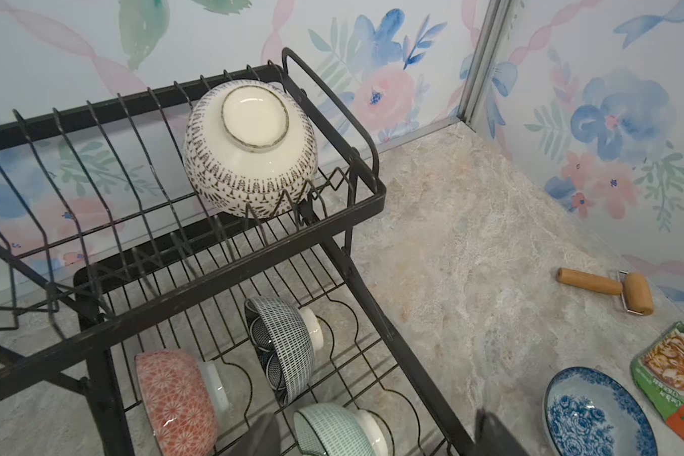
To point right at the white lattice bowl at pixel [251, 142], the image-frame shift for the gripper is up.
To line the gripper up with the dish rack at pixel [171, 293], it needs to move 12.2 cm left.
Ignoring sideways offset, the white lattice bowl at pixel [251, 142] is ahead of the fingertips along the approach axis by 19.3 cm.
The dish rack is at a depth of 19.6 cm.
